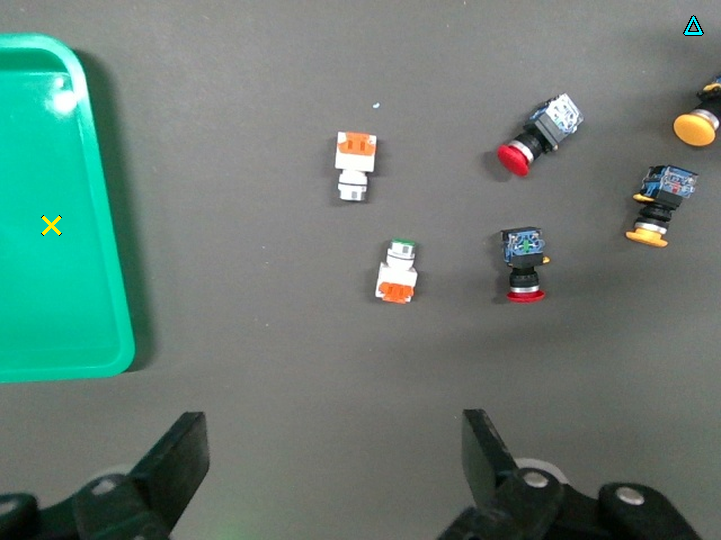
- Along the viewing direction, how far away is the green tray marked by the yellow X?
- around 447 millimetres
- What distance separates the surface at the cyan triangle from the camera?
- around 418 millimetres
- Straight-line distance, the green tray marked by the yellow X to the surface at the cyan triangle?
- around 668 millimetres
